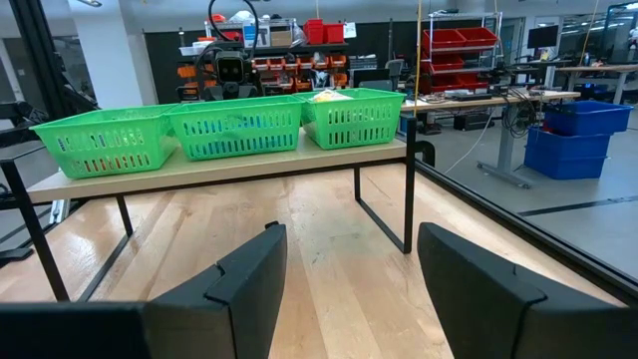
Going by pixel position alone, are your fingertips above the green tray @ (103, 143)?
No.

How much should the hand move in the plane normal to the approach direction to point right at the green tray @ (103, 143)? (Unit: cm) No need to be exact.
Move 23 cm to the left and 2 cm down.

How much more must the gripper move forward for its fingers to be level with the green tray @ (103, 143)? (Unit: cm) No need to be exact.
Roughly 22 cm ahead of the tips.

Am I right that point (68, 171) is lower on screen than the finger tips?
No.

